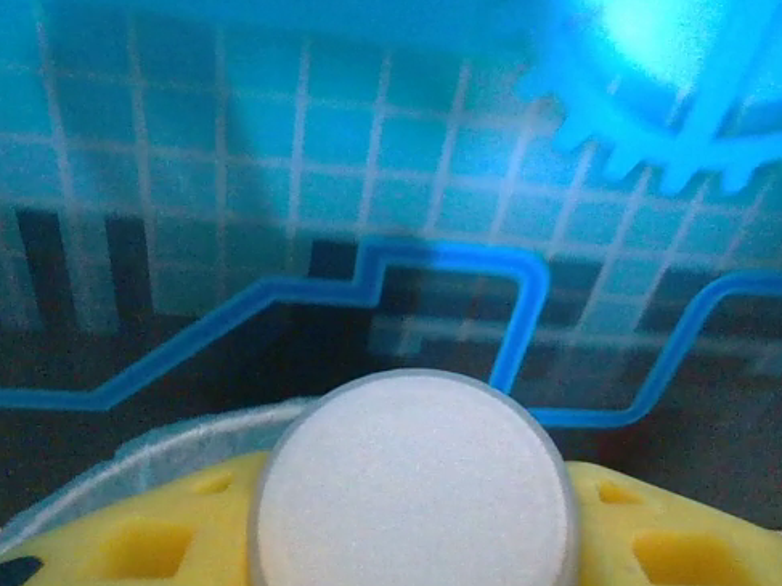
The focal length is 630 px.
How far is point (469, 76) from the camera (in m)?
0.30
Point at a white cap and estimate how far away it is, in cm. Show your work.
Pixel: (416, 530)
Opposite edges: (254, 512), (575, 512)
Apparent span = 575 − 254 = 321 px
Real span ≈ 3.8 cm
Distance from the camera = focal length × real span / apparent span = 630 × 3.8 / 321 = 7.5 cm
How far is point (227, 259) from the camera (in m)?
0.35
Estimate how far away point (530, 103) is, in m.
0.31
